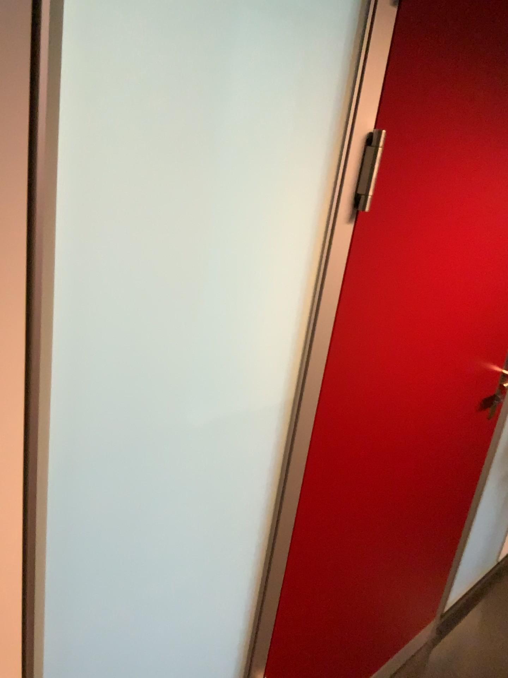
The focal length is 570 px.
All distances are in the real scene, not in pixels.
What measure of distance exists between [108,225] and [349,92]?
0.42 m

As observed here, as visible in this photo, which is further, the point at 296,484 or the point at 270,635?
the point at 270,635

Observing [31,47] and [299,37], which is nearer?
[31,47]

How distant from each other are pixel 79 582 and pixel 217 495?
0.80ft

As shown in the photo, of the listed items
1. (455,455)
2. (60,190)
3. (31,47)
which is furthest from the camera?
(455,455)

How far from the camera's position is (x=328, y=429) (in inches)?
42.5

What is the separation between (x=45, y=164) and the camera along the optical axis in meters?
0.54

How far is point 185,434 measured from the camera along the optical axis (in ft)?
2.70

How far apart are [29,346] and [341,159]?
52cm

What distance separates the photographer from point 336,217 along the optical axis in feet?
2.91

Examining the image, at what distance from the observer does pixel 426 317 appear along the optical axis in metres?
1.21

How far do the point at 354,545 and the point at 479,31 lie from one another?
3.60 ft

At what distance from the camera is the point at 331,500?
119cm

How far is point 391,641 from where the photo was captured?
1.77 meters

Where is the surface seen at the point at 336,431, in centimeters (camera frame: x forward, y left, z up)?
(110, -16, -19)

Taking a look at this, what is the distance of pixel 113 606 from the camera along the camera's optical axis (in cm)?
84

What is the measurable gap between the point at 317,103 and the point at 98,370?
47 cm

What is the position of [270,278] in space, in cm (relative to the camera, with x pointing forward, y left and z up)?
(84, -2, 8)

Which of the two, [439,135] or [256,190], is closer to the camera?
[256,190]

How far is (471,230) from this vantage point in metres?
1.22

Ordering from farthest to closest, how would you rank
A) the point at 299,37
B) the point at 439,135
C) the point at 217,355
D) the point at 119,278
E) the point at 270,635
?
1. the point at 270,635
2. the point at 439,135
3. the point at 217,355
4. the point at 299,37
5. the point at 119,278

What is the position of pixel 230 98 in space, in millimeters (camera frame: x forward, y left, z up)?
(682, 27, 280)

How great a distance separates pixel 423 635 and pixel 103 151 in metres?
1.97
